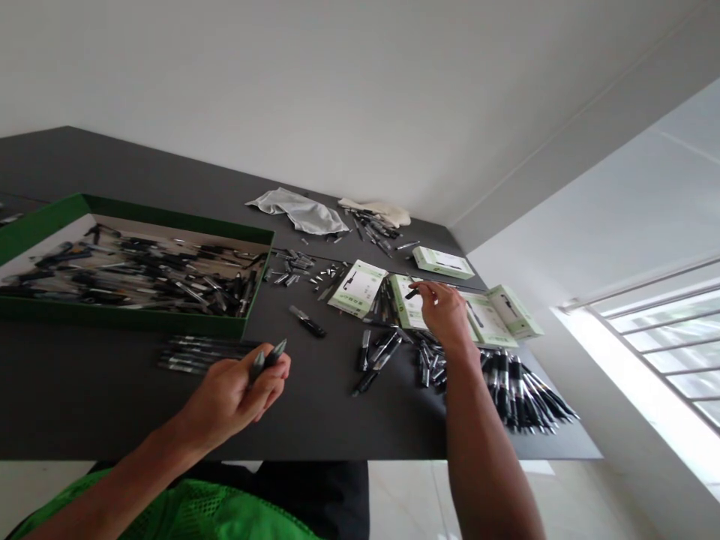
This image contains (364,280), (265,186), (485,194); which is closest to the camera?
(364,280)

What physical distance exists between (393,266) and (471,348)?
29.3 cm

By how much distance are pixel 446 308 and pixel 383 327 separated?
0.380 feet

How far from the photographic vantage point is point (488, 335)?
477 mm

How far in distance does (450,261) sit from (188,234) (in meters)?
0.621

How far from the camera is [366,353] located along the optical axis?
0.368 metres

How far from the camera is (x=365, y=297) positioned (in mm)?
438

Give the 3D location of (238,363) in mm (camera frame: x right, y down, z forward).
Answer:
(-105, 107, 192)

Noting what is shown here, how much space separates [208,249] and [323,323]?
28.1 cm

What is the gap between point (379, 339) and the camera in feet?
1.305

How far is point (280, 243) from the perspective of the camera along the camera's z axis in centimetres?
49.5

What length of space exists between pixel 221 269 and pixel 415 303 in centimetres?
37.6

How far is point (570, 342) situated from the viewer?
5.391 feet

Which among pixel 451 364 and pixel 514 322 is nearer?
pixel 451 364

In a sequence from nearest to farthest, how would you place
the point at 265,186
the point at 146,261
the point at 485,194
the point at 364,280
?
the point at 146,261 → the point at 364,280 → the point at 265,186 → the point at 485,194

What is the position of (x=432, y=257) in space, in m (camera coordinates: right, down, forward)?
(0.185, -0.044, 0.624)

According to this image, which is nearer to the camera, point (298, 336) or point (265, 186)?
point (298, 336)

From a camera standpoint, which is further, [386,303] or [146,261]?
[386,303]

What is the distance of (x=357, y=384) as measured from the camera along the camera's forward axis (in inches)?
12.88

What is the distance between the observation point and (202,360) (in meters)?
0.271

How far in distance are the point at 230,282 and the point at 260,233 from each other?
12.1cm

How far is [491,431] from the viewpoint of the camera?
295mm

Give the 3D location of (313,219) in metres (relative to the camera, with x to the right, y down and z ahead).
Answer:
(-0.120, -0.172, 0.589)
